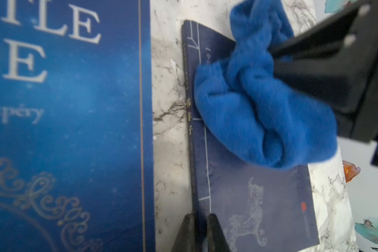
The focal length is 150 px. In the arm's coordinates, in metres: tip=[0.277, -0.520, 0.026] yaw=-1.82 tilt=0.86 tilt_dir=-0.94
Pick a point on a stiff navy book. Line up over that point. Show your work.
Stiff navy book: at (258, 196)
Where the gripper would land: (196, 219)
Offset right in the image ≈ 0.062 m
Offset up in the image ≈ 0.007 m
Image right, in the arm's axes = (cos(yaw), sin(yaw)) = (cos(-1.82), sin(-1.82)) = (-0.247, -0.969)
Image up, in the arm's axes = (-sin(yaw), cos(yaw)) = (0.969, -0.247)
Move = offset right × image right + offset up × image up = 0.062 × (-0.247, -0.969) + 0.007 × (0.969, -0.247) = (-0.009, -0.062) m
Target = tip + move = (0.277, -0.520) + (-0.009, -0.062) = (0.268, -0.582) m
Distance to move = √((-0.009)² + (-0.062)²) = 0.063 m
Lined up to begin with (within 0.02 m)? 0.063 ≥ 0.02, so no
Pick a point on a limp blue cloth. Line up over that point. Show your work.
Limp blue cloth: at (254, 110)
Where the gripper would land: (196, 219)
Offset right in the image ≈ 0.030 m
Offset up in the image ≈ 0.066 m
Image right, in the arm's axes = (cos(yaw), sin(yaw)) = (cos(-1.82), sin(-1.82)) = (-0.247, -0.969)
Image up, in the arm's axes = (-sin(yaw), cos(yaw)) = (0.969, -0.247)
Move = offset right × image right + offset up × image up = 0.030 × (-0.247, -0.969) + 0.066 × (0.969, -0.247) = (0.057, -0.045) m
Target = tip + move = (0.277, -0.520) + (0.057, -0.045) = (0.334, -0.565) m
Distance to move = √(0.057² + (-0.045)²) = 0.073 m
Lined up to begin with (within 0.02 m)? 0.073 ≥ 0.02, so no
